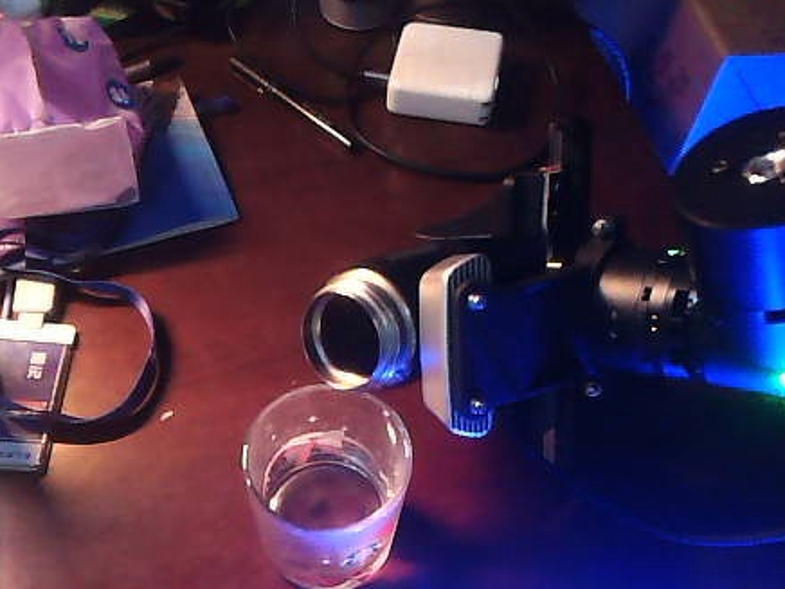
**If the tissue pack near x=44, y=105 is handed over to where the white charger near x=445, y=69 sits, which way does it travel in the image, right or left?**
Right

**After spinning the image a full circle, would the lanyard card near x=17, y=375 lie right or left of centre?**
Left

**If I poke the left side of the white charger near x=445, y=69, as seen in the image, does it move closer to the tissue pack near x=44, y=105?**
No

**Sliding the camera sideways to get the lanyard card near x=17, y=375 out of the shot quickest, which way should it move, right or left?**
Right

